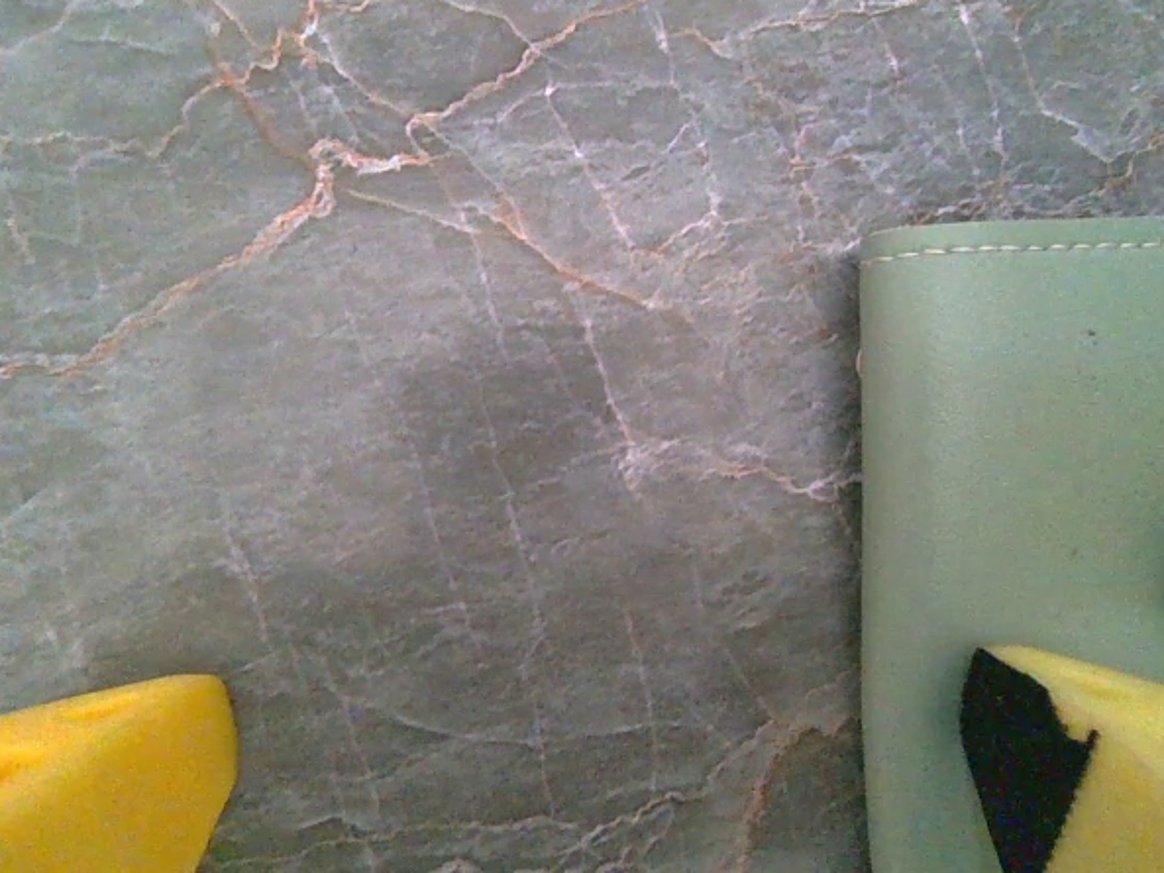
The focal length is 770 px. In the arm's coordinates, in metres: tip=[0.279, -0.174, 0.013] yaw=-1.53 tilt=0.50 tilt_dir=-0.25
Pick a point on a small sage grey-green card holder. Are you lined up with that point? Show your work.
Small sage grey-green card holder: at (1043, 354)
Where the gripper would land: (585, 675)
Error right in the image ≈ 0.053 m
Error up in the image ≈ 0.039 m
Image right, in the arm's axes = (cos(yaw), sin(yaw)) = (cos(-1.53), sin(-1.53)) = (0.041, -0.999)
Image up, in the arm's axes = (-sin(yaw), cos(yaw)) = (0.999, 0.041)
Move = error right × image right + error up × image up = 0.053 × (0.041, -0.999) + 0.039 × (0.999, 0.041) = (0.041, -0.051) m
Target = tip + move = (0.279, -0.174) + (0.041, -0.051) = (0.320, -0.225) m
Distance to move = √(0.041² + (-0.051)²) = 0.065 m
Lined up (within 0.02 m)? 0.065 ≥ 0.02, so no
